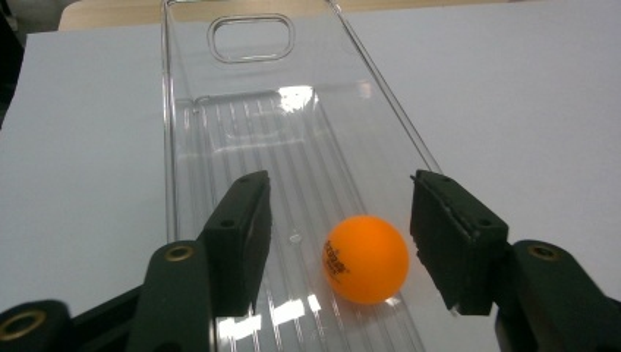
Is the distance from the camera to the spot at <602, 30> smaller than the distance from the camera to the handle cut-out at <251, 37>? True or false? False.
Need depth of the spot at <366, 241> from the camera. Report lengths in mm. About 142 millimetres.
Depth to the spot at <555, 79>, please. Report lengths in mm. Somewhere near 293 millimetres.
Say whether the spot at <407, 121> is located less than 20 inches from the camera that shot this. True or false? True.
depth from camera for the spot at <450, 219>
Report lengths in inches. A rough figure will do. Around 3 inches.
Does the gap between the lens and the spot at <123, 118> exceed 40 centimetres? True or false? False.
